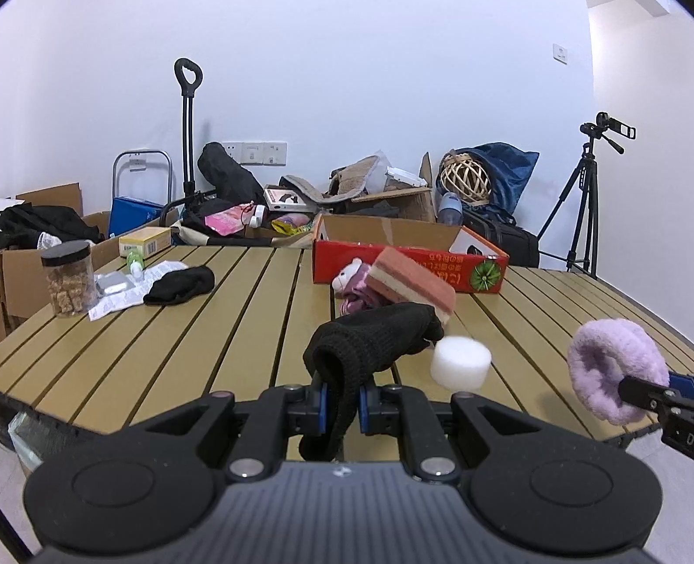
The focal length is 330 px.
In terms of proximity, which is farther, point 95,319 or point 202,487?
point 95,319

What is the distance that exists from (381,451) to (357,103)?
3.912 feet

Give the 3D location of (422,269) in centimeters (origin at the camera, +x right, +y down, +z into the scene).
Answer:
(8.4, -1.4, 35.9)

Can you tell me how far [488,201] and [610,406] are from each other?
102.6 centimetres

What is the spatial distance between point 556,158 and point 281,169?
1227 millimetres

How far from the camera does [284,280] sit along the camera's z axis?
53.3 cm

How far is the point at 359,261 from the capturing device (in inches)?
19.61

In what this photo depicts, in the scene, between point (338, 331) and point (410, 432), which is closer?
point (410, 432)

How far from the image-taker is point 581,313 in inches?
19.39

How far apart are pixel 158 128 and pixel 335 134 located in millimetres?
726

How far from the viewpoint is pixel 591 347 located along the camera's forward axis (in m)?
0.198

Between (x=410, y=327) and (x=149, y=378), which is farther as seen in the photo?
(x=149, y=378)

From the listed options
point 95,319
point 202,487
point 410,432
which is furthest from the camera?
point 95,319

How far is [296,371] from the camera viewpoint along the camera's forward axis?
1.020 ft

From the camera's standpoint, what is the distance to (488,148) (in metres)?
1.059

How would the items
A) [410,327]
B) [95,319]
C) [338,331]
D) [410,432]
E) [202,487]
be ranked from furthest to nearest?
1. [95,319]
2. [410,327]
3. [338,331]
4. [410,432]
5. [202,487]

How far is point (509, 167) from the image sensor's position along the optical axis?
3.403 ft

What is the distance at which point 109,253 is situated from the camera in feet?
2.194

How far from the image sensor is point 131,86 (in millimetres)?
968

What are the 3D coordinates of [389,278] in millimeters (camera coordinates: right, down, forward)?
(44, -4, 339)

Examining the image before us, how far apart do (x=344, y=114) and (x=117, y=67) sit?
104.5 cm

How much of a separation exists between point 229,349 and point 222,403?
27.2 cm

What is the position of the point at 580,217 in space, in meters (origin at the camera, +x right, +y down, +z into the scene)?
(0.909, -0.256, 1.018)
